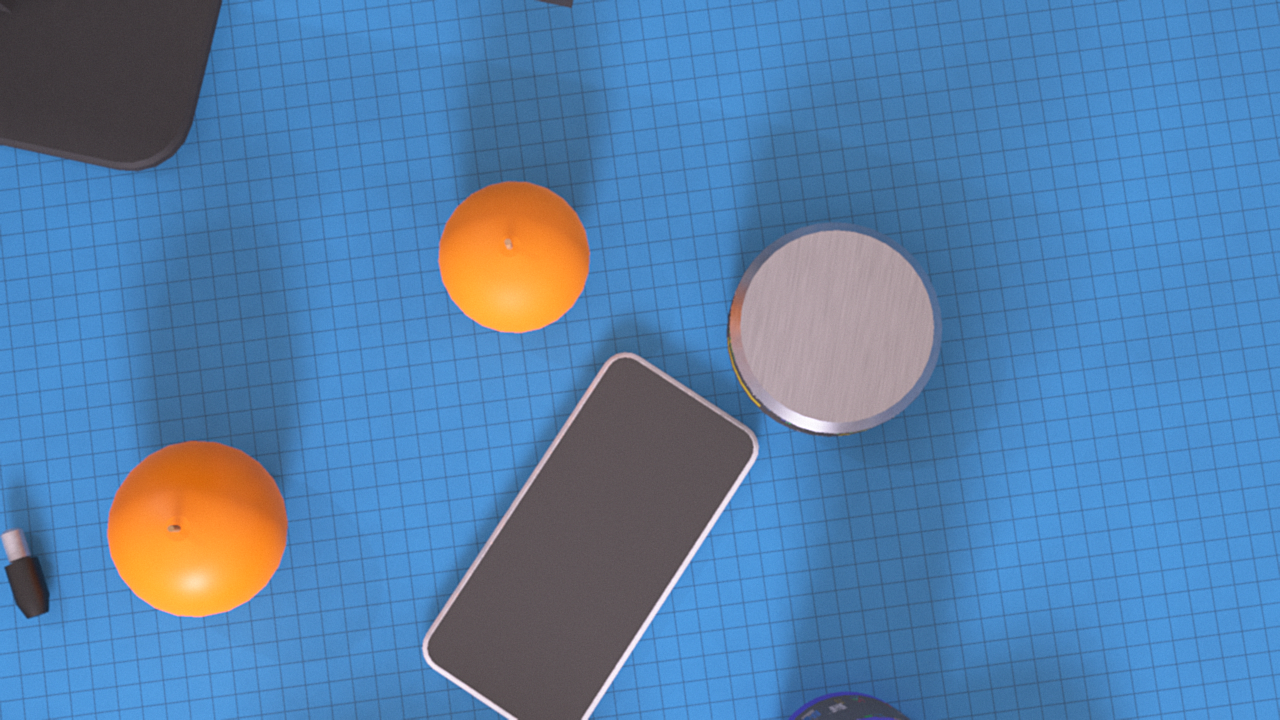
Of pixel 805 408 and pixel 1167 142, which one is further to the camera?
pixel 1167 142

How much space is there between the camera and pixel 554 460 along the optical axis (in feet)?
2.373

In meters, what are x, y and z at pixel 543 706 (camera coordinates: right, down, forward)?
(-0.039, 0.140, 0.714)

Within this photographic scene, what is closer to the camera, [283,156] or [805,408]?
[805,408]

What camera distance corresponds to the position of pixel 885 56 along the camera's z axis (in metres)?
0.748

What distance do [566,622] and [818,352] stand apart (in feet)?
0.492

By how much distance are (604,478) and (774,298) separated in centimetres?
10.2

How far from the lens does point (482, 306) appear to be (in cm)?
69.2

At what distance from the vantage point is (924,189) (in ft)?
2.436

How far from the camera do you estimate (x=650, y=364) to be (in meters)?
0.729

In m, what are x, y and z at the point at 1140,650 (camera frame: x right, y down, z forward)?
(0.206, 0.119, 0.725)

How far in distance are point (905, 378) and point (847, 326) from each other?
31mm

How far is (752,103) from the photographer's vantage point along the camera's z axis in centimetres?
74.6

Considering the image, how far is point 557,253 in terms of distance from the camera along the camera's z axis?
68.8 cm

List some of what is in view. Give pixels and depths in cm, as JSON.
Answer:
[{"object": "phone", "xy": [591, 545], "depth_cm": 72.0}]

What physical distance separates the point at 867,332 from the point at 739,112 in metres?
0.114

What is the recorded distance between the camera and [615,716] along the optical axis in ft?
2.368
